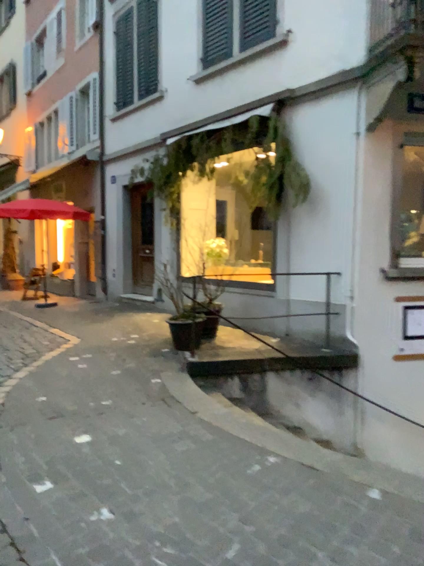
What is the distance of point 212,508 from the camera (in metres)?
2.31

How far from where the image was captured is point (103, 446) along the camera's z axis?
120 inches

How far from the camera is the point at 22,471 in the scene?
2.77m

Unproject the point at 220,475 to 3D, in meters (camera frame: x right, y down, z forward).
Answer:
(0.06, 1.14, 2.64)

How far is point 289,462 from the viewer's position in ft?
9.21

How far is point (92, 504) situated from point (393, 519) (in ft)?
4.88

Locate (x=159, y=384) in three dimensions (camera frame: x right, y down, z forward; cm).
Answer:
(-50, 104, 444)

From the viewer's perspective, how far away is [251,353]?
4.90 m

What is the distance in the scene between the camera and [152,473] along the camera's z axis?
2.68 m

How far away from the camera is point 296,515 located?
2244 mm

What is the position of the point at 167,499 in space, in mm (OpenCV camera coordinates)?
(-224, 1154, 2396)

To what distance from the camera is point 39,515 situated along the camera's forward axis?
2.30 m

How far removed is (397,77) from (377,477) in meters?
3.60

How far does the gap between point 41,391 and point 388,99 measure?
14.1 ft

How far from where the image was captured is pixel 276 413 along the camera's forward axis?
4.22 meters
